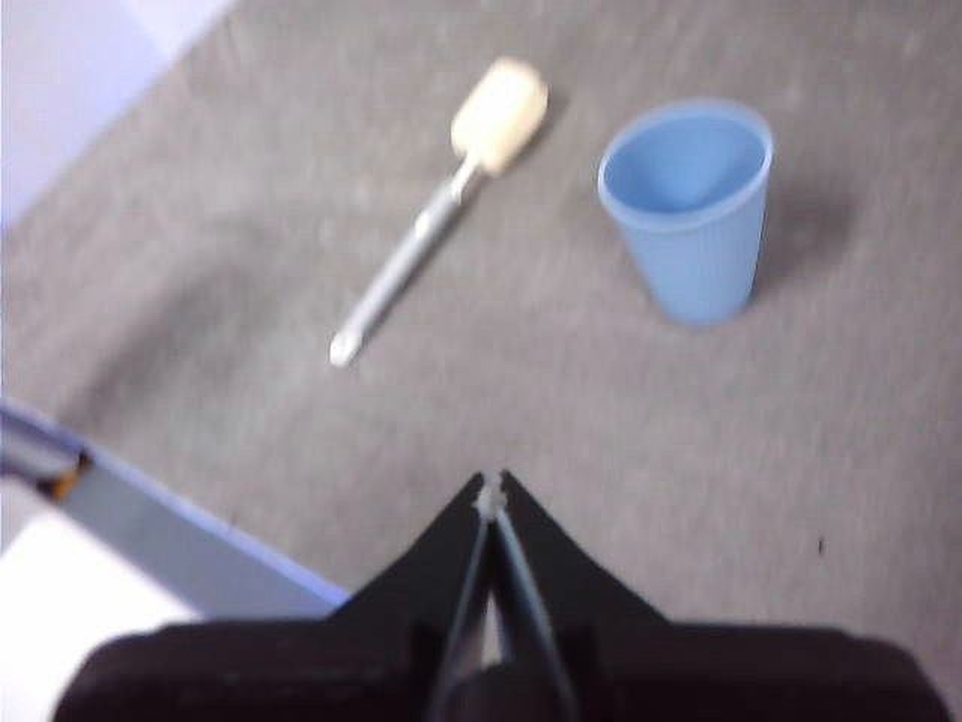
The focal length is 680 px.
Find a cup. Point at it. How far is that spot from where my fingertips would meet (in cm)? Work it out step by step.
Where the fingertips would meet: pixel (492, 489), depth ~ 13.4 cm
Cup: pixel (683, 176), depth ~ 37.5 cm
Forward = object depth - fingertip depth = 37.5 - 13.4 = 24.1 cm
Right of the fingertips ~ 10.5 cm
Down from the fingertips ~ -12.6 cm
Total distance = sqrt(forward**2 + right**2 + down**2) = sqrt(24.1**2 + 10.5**2 + (-12.6)**2) = 29.2 cm
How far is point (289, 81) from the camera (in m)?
0.735
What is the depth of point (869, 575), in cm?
30.9
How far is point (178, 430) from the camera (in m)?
0.511
